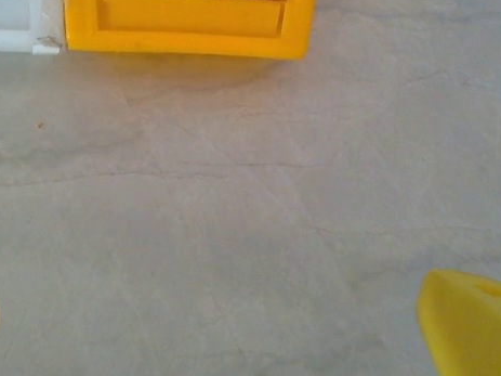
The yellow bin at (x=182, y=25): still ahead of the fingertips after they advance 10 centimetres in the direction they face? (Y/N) Y
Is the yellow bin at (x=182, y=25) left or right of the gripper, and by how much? 1.0 centimetres to the left
